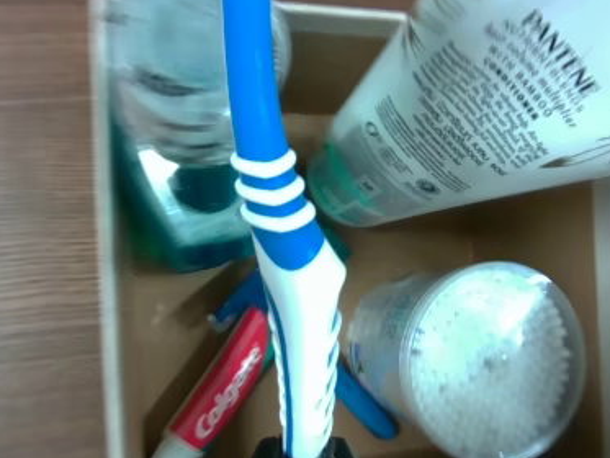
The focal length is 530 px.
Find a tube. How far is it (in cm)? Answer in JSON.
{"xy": [548, 84], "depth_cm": 11.8}
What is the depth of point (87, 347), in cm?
25.0
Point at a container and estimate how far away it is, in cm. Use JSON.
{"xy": [465, 337], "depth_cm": 20.8}
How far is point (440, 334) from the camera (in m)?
0.21
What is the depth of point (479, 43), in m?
0.12
